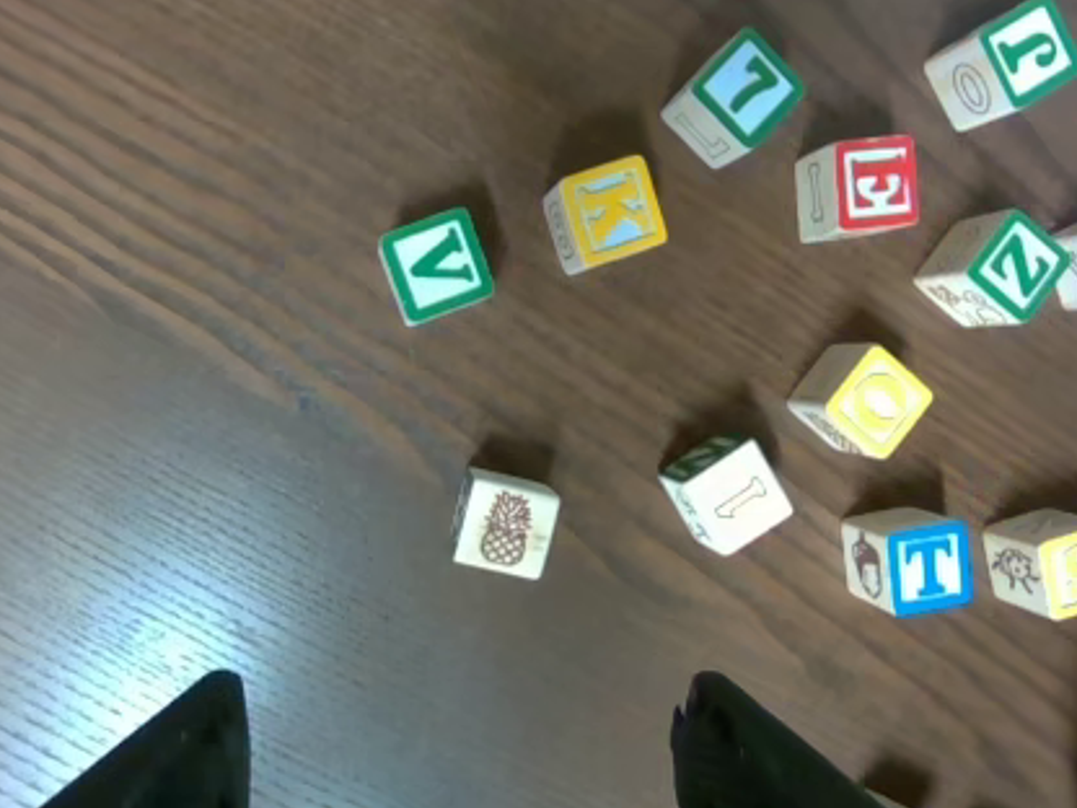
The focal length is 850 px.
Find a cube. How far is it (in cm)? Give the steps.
Pixel: (1000, 71)
Edge pixels: (982, 26), (1027, 104)
Span in the image = √((1027 - 982)² + (104 - 26)²) = 90 px
Real span ≈ 3.1 cm
Distance from the camera = focal length × real span / span in the image = 850 × 3.1 / 90 = 29.3 cm
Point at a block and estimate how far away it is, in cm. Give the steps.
Pixel: (736, 102)
Edge pixels: (703, 69), (767, 133)
Span in the image = √((767 - 703)² + (133 - 69)²) = 91 px
Real span ≈ 3.0 cm
Distance from the camera = focal length × real span / span in the image = 850 × 3.0 / 91 = 28.0 cm
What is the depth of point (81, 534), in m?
0.299
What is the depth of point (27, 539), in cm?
29.8
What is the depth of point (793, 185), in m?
0.312
